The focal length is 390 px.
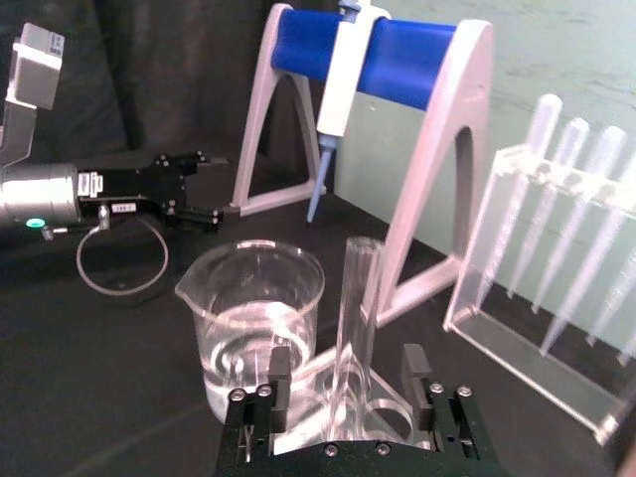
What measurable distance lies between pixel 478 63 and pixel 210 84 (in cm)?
62.2

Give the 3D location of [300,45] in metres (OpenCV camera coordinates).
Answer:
(-0.020, -0.228, 0.457)

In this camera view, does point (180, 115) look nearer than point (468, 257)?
No

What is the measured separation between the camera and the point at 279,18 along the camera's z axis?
478 mm

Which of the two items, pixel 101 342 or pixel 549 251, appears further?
pixel 549 251

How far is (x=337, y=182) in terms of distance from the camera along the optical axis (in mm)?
1091

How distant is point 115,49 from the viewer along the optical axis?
2.221ft

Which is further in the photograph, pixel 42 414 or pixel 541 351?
pixel 541 351

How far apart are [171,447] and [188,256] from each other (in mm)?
246

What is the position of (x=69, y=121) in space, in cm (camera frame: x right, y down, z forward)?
(-43.7, -20.7, 68.2)

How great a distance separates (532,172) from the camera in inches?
11.70

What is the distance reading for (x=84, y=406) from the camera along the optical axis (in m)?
0.31

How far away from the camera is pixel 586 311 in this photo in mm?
702

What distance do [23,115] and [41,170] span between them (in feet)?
0.25

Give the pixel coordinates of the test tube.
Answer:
[357, 299]

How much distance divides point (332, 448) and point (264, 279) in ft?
0.74

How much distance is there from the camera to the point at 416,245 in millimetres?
548

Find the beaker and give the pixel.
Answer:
[253,318]

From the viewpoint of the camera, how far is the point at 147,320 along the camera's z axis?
1.298ft
